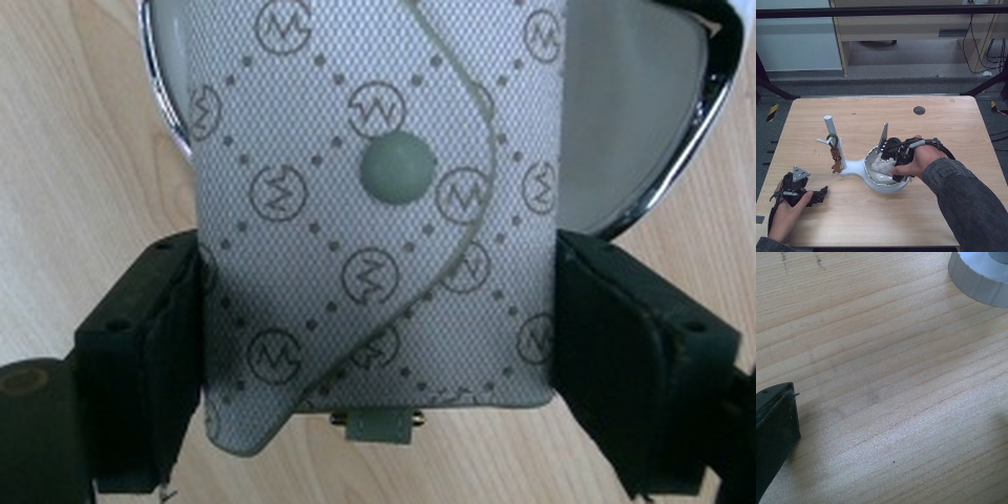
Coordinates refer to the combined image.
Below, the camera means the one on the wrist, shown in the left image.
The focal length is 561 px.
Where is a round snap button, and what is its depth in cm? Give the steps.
Position in the image: (371, 165)
Endpoints: (361, 168), (433, 168)
Size in the image = 433 - 361 = 72 px
Real size ~ 1.0 cm
Depth = focal length * real size / size in the image = 561 * 1.0 / 72 = 7.8 cm
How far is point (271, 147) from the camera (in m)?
0.080
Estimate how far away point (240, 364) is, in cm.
8.6
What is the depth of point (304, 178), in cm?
8.1
